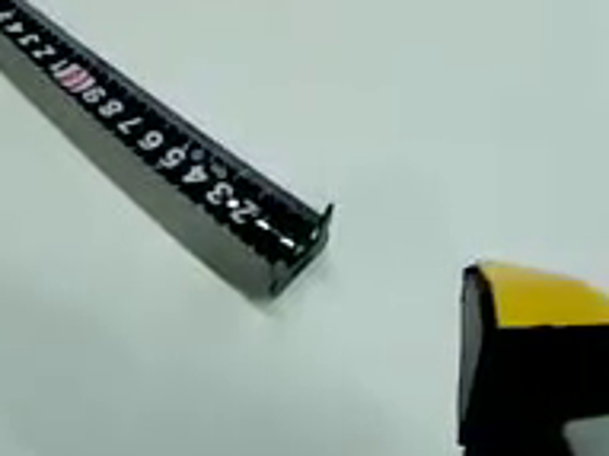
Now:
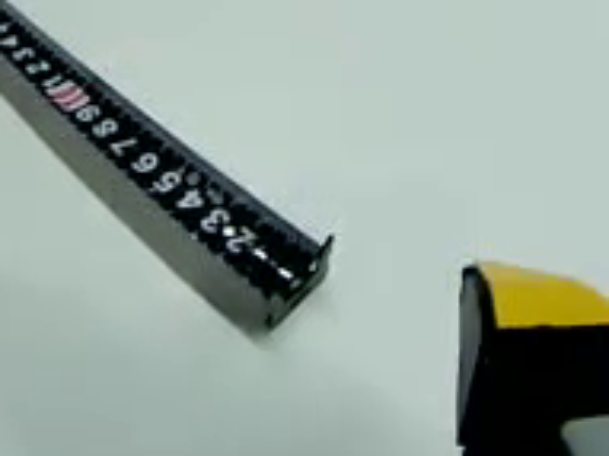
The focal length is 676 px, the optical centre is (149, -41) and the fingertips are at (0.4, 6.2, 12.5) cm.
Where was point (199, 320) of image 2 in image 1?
[202, 290]
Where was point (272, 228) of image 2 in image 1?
[274, 199]
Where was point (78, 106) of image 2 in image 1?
[84, 88]
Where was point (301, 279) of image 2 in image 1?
[303, 246]
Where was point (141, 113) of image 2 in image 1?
[146, 93]
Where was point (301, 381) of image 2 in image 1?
[302, 351]
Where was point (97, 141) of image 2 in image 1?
[103, 121]
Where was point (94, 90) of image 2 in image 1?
[99, 73]
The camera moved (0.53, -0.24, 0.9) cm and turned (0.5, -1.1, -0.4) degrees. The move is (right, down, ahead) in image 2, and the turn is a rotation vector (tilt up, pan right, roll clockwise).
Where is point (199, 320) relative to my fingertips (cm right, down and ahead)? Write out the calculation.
Match in image 1: (202, 290)
Lens distortion: too large to triangulate
Depth by eye ≈ 16.7 cm
Right of the camera ≈ 1.4 cm
Down from the camera ≈ 10.0 cm
From the fingertips = (right, down, depth) − fingertips = (1.4, 10.0, 16.7) − (0.4, 6.2, 12.5) = (1.0, 3.8, 4.2) cm
Between the fingers? no
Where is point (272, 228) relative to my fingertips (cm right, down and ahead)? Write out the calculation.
Match in image 1: (274, 199)
Lens distortion: too large to triangulate
Depth by eye ≈ 17.2 cm
Right of the camera ≈ 3.4 cm
Down from the camera ≈ 7.3 cm
From the fingertips = (right, down, depth) − fingertips = (3.4, 7.3, 17.2) − (0.4, 6.2, 12.5) = (3.0, 1.1, 4.7) cm
Between the fingers? no
